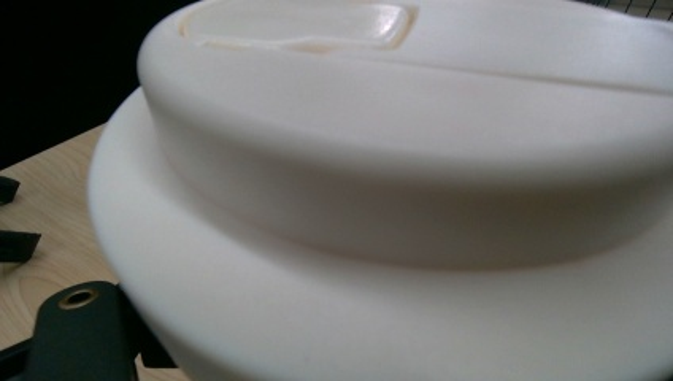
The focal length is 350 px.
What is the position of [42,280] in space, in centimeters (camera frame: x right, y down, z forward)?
(-22.9, 6.9, 26.7)

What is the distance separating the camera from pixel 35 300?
0.25m

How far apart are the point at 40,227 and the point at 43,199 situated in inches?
1.73

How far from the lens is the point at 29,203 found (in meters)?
0.33

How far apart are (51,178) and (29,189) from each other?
0.02m

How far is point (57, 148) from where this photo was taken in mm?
407

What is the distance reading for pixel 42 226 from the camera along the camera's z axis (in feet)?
1.03

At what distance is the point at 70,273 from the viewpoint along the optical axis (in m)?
0.27

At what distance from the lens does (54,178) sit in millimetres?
365

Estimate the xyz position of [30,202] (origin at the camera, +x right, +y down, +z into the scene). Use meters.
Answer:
(-0.299, 0.011, 0.336)

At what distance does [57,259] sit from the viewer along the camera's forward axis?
282 mm

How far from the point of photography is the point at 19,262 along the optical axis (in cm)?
27.2

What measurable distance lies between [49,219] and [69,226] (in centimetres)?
2.5
